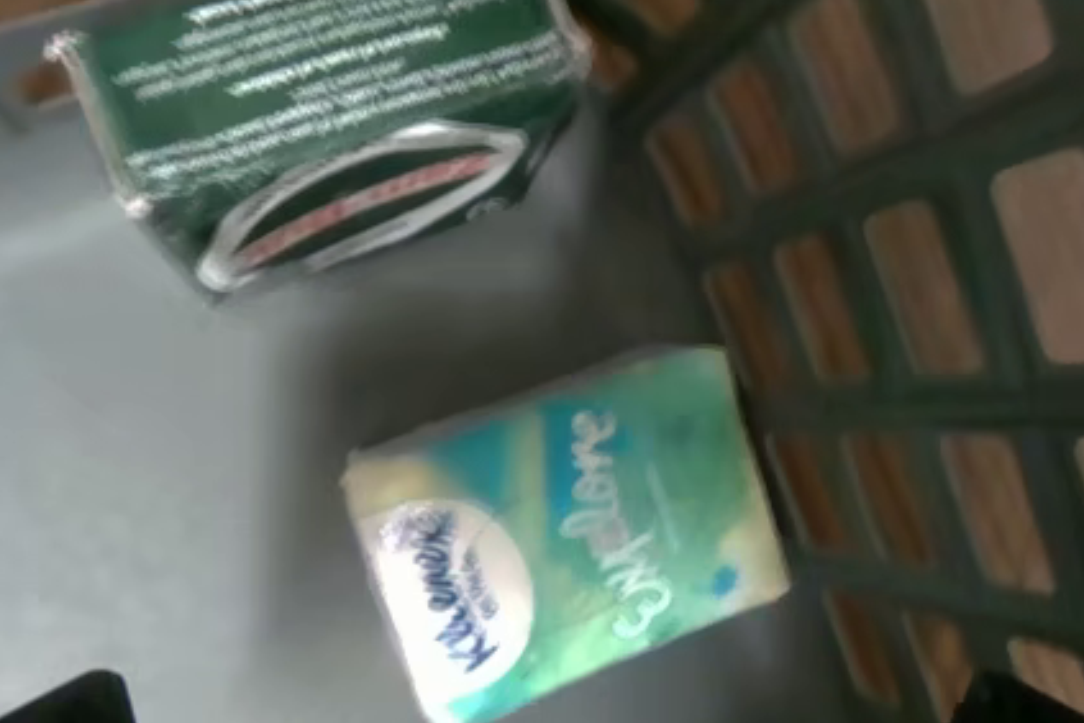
### Would a person carrying the dark green packet over to the Kleenex tissue pack have to move it toward the right or the left side of the photo?
right

### As seen in the frame, should the dark green packet be carried up or down to reach the Kleenex tissue pack?
down

### Based on the image, is the Kleenex tissue pack more than 10 centimeters across?
no

